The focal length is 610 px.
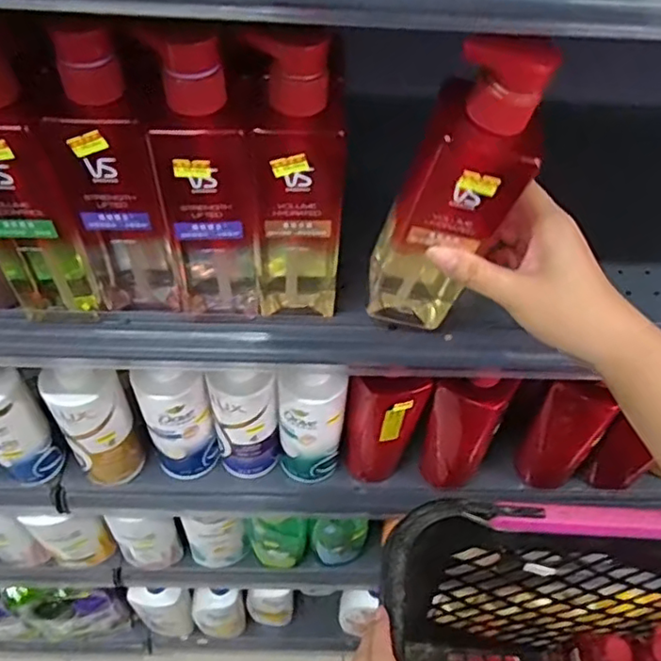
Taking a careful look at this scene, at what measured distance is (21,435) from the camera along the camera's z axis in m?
0.662

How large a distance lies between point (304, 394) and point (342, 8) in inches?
15.86

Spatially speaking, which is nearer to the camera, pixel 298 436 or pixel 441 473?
pixel 298 436

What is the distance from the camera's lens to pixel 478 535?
67.4cm

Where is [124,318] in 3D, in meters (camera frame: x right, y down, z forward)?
(-0.165, -0.009, 0.486)

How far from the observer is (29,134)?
35.5cm

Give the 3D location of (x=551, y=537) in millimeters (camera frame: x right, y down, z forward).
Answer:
(241, 226, 662)

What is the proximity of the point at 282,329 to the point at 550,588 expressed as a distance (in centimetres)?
53.6

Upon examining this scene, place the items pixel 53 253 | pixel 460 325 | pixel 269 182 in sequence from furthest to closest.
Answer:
pixel 460 325, pixel 53 253, pixel 269 182

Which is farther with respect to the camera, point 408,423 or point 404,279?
point 408,423

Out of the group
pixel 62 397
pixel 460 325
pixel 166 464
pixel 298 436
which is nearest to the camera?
pixel 460 325

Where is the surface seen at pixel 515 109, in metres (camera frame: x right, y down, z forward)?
(0.098, -0.116, 0.320)

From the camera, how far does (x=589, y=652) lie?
79.2 centimetres

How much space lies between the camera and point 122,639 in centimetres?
121.3

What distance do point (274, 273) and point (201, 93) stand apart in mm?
169

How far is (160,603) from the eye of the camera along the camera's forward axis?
3.479 feet

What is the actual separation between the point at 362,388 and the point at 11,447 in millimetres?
389

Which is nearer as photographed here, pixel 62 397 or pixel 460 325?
pixel 460 325

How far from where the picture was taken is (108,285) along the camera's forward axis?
1.605ft

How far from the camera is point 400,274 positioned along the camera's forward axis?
0.461m

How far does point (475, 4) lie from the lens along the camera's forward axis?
0.895 feet

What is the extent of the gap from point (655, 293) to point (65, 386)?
1.842 ft

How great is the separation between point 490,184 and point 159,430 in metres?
0.467
